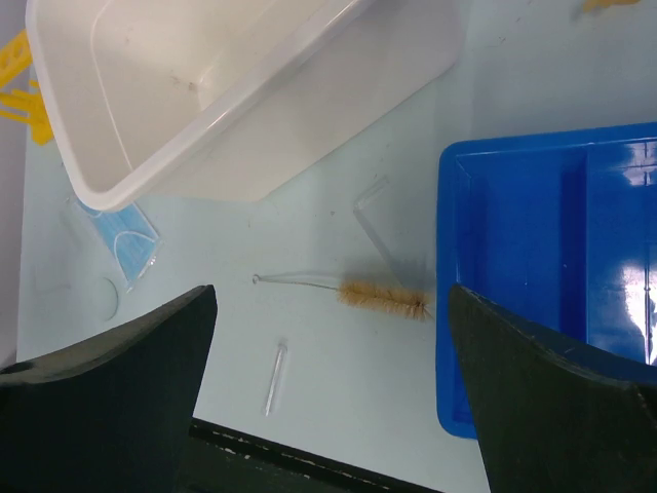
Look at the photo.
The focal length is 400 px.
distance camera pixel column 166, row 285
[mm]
About 508 mm.
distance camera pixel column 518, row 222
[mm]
About 325 mm.
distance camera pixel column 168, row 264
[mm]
About 508 mm.
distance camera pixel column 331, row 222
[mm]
About 406 mm.
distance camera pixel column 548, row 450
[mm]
About 80 mm.
